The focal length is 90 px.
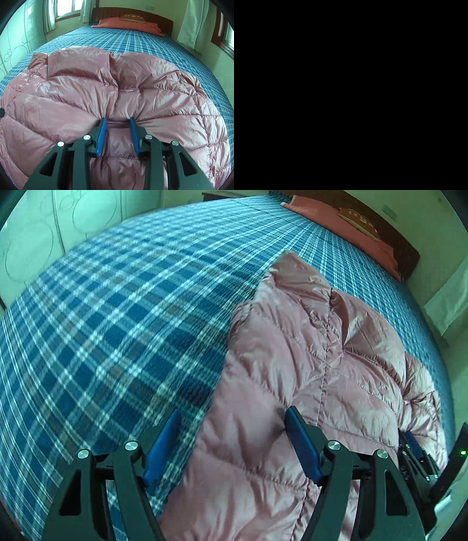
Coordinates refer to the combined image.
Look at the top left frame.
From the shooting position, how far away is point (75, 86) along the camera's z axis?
11.3cm

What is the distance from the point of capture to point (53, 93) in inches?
4.01

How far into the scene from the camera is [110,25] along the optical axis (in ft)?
2.917

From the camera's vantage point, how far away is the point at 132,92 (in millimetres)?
125

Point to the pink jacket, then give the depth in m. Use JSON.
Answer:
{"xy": [117, 90], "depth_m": 0.126}

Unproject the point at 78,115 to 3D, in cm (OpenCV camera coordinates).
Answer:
(-4.5, 2.0, 9.5)

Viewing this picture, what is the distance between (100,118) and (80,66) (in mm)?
84

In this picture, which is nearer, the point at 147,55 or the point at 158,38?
the point at 147,55

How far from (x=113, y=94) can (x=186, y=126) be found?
0.115 meters

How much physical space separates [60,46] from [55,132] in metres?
0.476

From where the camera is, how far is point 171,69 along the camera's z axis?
0.147 meters

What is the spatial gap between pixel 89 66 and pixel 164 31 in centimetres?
173.7

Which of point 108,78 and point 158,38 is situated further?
point 158,38

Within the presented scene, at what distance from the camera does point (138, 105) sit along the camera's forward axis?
0.114 meters

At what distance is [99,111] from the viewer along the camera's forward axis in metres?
0.108

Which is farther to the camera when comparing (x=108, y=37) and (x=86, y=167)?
(x=108, y=37)

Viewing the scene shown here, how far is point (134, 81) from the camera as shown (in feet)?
0.422

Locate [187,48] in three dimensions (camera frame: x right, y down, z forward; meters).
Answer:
(0.852, -0.606, 0.724)
